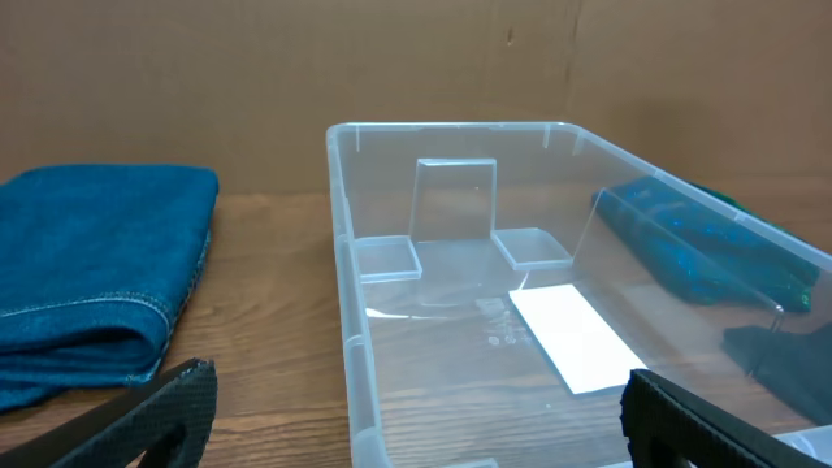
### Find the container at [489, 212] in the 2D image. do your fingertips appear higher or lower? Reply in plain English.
In the 2D image, the fingertips appear lower than the container at [489, 212].

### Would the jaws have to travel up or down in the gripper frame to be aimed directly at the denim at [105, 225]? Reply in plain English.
In the gripper frame, the vertical direction toward the denim at [105, 225] is down.

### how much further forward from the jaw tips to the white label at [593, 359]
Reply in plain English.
Approximately 191 millimeters.

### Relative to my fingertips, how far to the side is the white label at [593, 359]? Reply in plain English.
Close to 142 millimeters to the right.

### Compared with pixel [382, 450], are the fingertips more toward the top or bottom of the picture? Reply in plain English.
The fingertips are closer to the top edge than pixel [382, 450].

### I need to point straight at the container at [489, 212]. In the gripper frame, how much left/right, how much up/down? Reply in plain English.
Move 82 millimeters to the right and 119 millimeters down.

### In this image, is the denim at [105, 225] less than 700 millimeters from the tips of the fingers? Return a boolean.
True

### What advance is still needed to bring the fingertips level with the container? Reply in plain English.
Approximately 379 millimeters.

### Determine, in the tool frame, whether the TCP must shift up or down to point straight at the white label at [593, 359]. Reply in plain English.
The gripper should go down.

